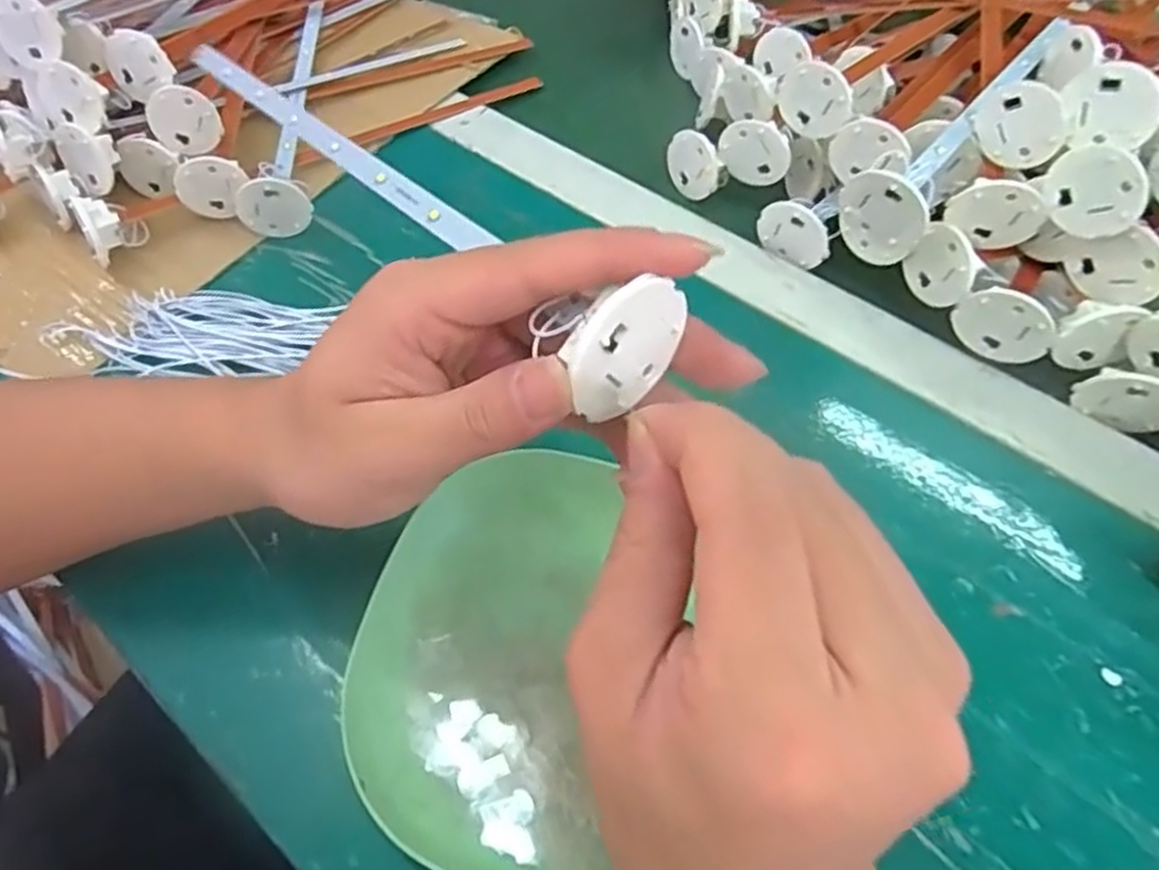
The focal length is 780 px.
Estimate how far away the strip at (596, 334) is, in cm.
27.7
